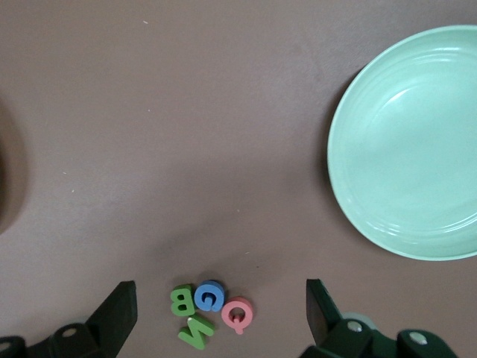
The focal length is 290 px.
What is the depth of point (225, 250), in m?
0.30
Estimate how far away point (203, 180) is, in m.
0.29
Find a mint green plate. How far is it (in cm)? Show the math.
Position in the image: (403, 139)
Edge pixels: (402, 40), (402, 255)
Apparent size = 255 - 40 = 215 px
Real size: about 18.5 cm
Depth = focal length * real size / apparent size = 290 * 18.5 / 215 = 25.0 cm
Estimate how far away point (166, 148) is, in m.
0.29
